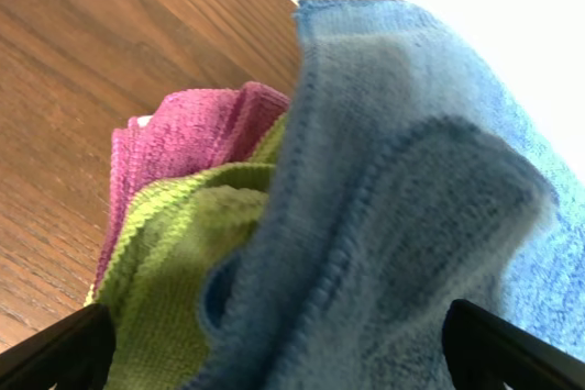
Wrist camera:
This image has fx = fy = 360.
### Looking at the image, how far left or right of the fingertips is the lime-green fabric cloth seen at (155,270)?
(A) 31 millimetres to the right (B) 31 millimetres to the left
B

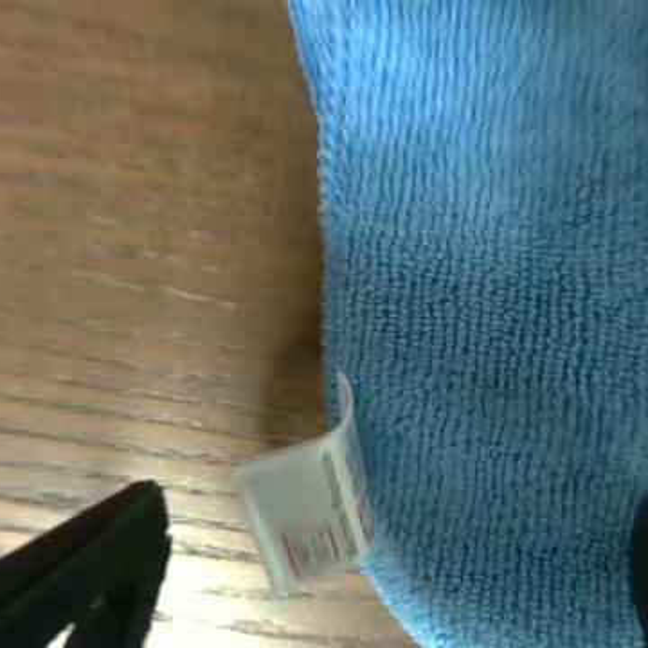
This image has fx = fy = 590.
### Looking at the image, how far left or right of the fingertips is the small sky-blue knitted fabric cloth seen at (632,173)?
(A) 51 millimetres to the left (B) 51 millimetres to the right
B

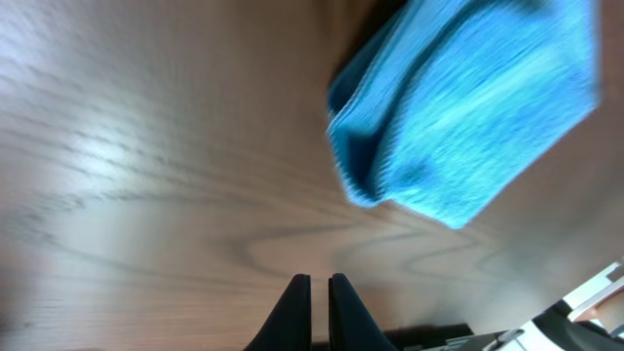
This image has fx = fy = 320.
### Looking at the image, how far left or right of the fingertips is the small sky-blue knitted fabric cloth seen at (466,87)?
(A) 73 millimetres to the left (B) 73 millimetres to the right
B

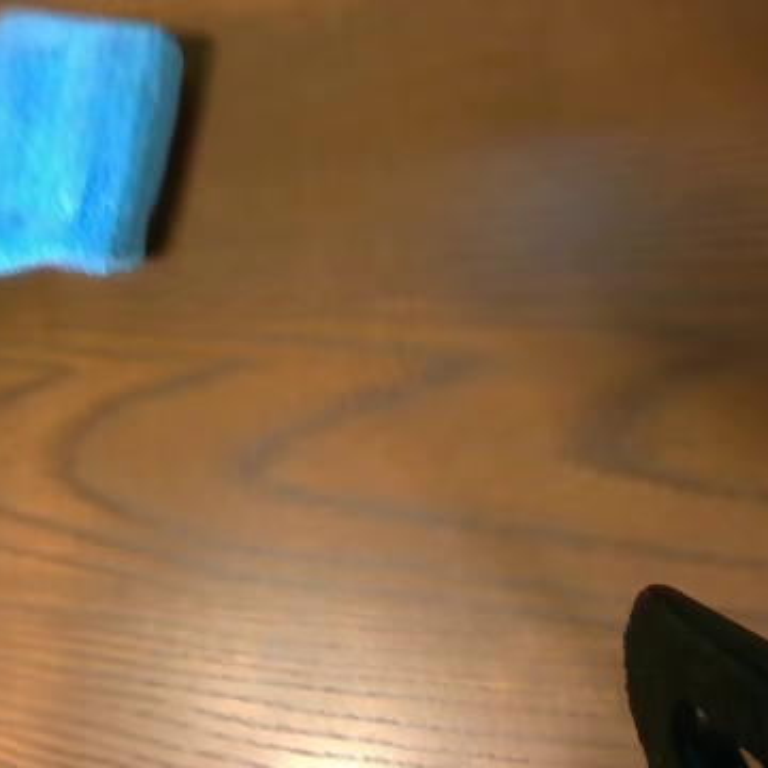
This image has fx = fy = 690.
### Looking at the image, how far left or right of the fingertips is the small sky-blue knitted fabric cloth seen at (26,188)?
(A) 125 millimetres to the right (B) 125 millimetres to the left
B

